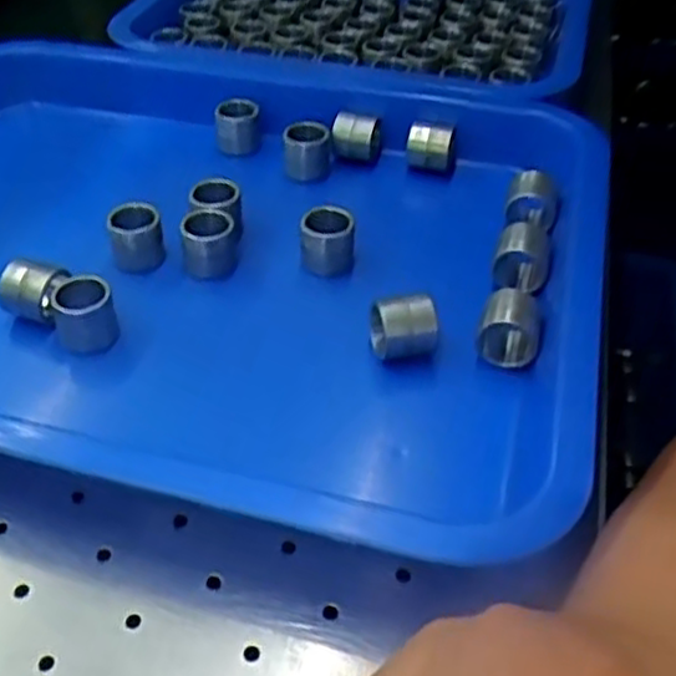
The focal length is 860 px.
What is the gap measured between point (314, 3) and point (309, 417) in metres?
0.386

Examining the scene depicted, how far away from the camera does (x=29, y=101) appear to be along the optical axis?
0.519m

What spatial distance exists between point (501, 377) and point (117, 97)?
0.305 m

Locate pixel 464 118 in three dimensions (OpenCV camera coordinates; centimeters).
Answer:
(7.1, -12.2, 47.7)

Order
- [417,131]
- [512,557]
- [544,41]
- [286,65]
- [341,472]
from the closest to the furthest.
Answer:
[512,557] → [341,472] → [417,131] → [286,65] → [544,41]

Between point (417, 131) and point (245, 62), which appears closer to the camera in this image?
point (417, 131)

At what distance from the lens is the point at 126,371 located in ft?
1.220

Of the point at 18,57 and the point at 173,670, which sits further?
the point at 18,57

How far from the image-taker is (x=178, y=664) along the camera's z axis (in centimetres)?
26.7

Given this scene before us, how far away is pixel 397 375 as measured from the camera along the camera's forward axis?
36.0 cm

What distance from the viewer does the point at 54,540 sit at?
0.985ft

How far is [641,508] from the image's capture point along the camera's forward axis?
0.970ft

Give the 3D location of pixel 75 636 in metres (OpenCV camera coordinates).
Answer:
(-0.083, 0.094, 0.272)

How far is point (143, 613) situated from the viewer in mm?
279

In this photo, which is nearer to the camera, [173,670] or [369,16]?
[173,670]

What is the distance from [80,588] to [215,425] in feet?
0.292

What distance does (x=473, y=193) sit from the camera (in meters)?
0.472

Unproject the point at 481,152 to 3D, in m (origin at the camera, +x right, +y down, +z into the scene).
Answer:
(0.080, -0.103, 0.479)

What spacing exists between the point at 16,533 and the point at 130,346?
0.334 feet

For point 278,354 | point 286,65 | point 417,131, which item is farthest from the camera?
point 286,65

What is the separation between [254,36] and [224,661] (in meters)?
0.426

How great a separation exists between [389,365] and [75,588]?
149 millimetres

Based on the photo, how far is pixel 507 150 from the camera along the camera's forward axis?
0.476 m
